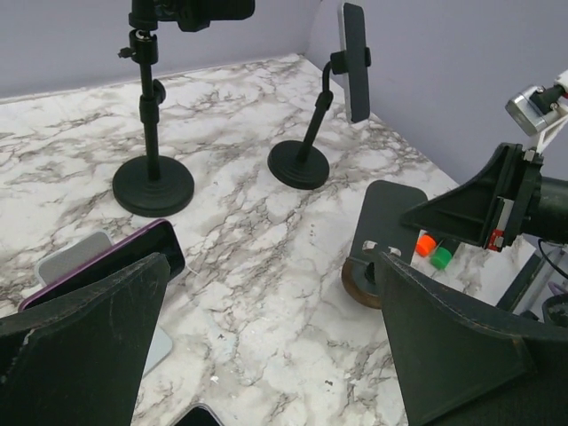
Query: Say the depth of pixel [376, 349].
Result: Maybe 45 cm.
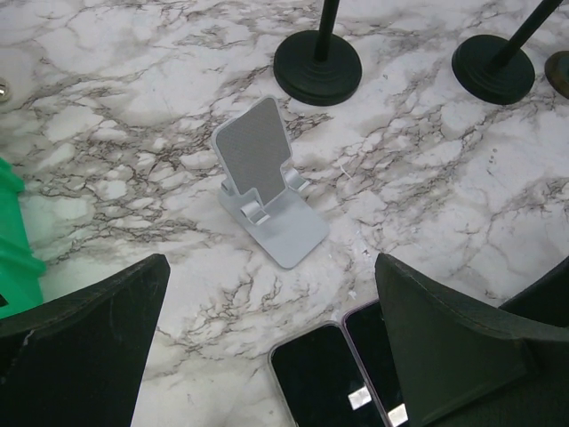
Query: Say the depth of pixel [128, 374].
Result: Maybe 11 cm.
